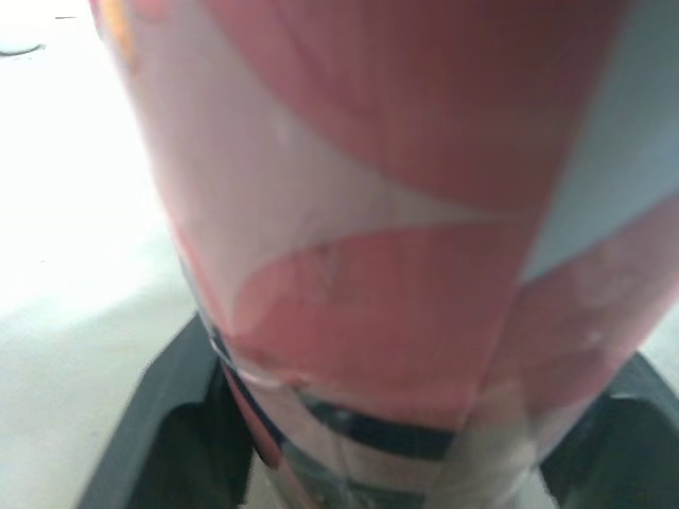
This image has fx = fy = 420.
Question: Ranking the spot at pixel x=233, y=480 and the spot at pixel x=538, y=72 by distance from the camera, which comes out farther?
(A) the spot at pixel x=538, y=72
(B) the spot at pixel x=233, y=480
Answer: (B) the spot at pixel x=233, y=480

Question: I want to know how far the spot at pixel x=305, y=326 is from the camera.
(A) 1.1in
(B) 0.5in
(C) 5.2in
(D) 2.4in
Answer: (D) 2.4in

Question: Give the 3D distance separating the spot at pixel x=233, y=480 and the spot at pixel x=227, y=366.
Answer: 0.8in.

